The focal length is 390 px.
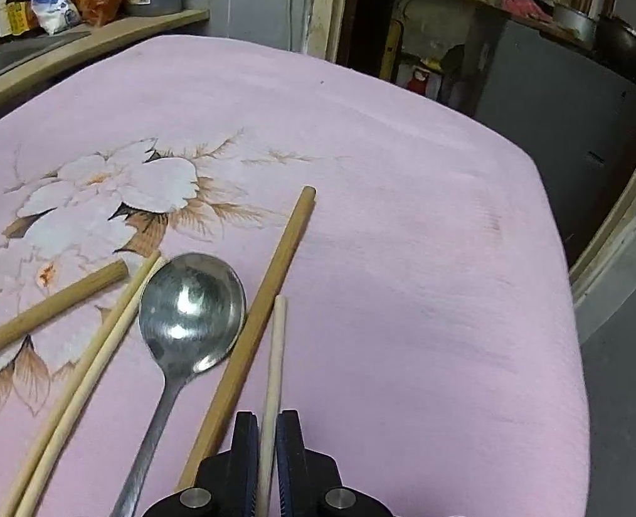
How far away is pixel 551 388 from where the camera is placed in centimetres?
14.3

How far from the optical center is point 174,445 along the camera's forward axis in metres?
0.11

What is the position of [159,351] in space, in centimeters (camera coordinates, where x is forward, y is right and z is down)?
(12.8, -5.7, 3.3)

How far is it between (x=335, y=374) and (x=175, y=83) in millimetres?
291

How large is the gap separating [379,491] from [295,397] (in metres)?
0.04

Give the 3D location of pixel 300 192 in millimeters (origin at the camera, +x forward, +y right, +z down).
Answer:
(214, -9, -37)

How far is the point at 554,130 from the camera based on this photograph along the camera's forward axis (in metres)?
0.90

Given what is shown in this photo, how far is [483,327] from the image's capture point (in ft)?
0.53

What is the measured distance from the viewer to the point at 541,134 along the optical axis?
3.028ft

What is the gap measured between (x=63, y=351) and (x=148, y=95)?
243 mm

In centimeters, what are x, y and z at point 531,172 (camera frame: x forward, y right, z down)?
(31.8, 20.1, -8.7)

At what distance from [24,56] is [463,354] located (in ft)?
2.74

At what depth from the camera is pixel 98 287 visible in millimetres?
144

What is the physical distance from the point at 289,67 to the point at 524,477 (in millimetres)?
371

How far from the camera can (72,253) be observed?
154 mm

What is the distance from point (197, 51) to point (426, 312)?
36.7 cm

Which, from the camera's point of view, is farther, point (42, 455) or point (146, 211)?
point (146, 211)

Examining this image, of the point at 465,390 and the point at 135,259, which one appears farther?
the point at 135,259

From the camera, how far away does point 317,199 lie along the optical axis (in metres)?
0.21

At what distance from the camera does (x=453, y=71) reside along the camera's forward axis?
4.553 ft

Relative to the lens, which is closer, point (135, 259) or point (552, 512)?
point (552, 512)

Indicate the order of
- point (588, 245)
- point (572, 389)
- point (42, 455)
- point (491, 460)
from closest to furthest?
1. point (42, 455)
2. point (491, 460)
3. point (572, 389)
4. point (588, 245)

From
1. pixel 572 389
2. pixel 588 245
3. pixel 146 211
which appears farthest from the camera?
pixel 588 245
